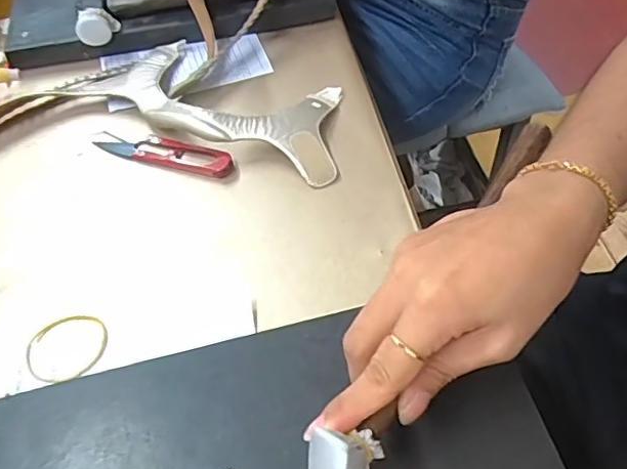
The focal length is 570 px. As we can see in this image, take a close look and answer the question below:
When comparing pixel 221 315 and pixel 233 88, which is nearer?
pixel 221 315

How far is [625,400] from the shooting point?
382mm

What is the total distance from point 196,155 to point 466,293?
0.907 ft

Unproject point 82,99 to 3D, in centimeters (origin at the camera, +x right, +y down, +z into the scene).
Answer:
(-19.5, -11.5, 49.9)

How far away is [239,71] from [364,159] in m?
0.154

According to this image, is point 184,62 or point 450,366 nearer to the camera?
point 450,366

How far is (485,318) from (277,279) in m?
0.174

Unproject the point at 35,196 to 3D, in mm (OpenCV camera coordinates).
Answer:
(-209, -30, 452)

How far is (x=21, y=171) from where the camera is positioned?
0.465 metres

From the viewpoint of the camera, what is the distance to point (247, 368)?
33.0cm

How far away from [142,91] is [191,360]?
253 millimetres

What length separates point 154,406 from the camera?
1.061ft

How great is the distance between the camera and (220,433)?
310mm

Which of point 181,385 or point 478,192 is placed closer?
point 181,385

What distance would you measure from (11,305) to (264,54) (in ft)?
0.961

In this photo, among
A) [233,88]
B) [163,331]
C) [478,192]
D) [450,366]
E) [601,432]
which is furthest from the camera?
[478,192]

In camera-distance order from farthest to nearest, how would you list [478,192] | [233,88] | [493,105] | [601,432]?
[478,192]
[493,105]
[233,88]
[601,432]

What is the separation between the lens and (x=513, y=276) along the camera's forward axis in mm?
244

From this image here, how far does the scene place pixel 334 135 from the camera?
461 millimetres

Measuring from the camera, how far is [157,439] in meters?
0.312

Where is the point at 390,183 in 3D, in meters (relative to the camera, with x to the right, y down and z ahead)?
(0.059, -0.039, 0.430)

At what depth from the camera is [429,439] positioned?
29.9 centimetres

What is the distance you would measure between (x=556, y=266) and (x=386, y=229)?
0.531ft
